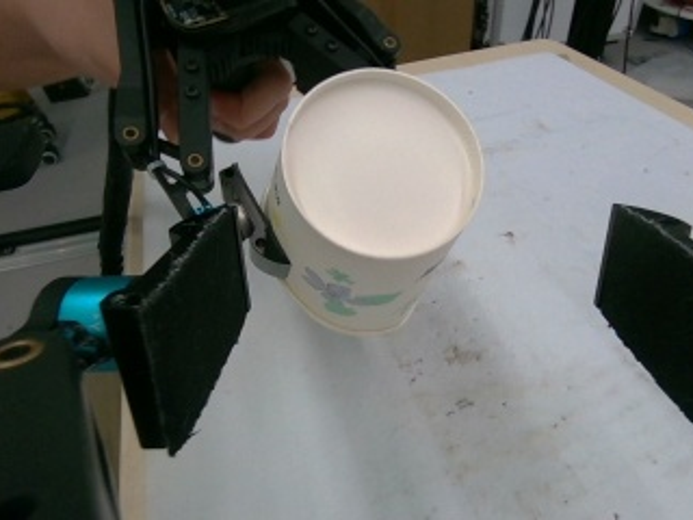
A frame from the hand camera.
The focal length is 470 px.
Compare the depth of the point at (226, 330) and the point at (434, 482); which is closer to the camera?
Answer:
Checking the point at (226, 330) against the point at (434, 482), the one with less depth is the point at (226, 330).
What's the extra depth of the point at (14, 111) beyond the point at (477, 423)?
Answer:
Along the optical axis, the point at (14, 111) is offset behind the point at (477, 423) by 1.740 metres.
Has the point at (271, 282) got more than 0.71 metres of space between it and the camera? Reply YES or NO.
Answer:
NO.
What distance is the point at (629, 72) from the camera at?
Answer:
In camera coordinates, the point at (629, 72) has a depth of 2.070 metres.
How far back from the lens is the point at (676, 66)?
Answer:
The point at (676, 66) appears at a camera distance of 2.084 metres.
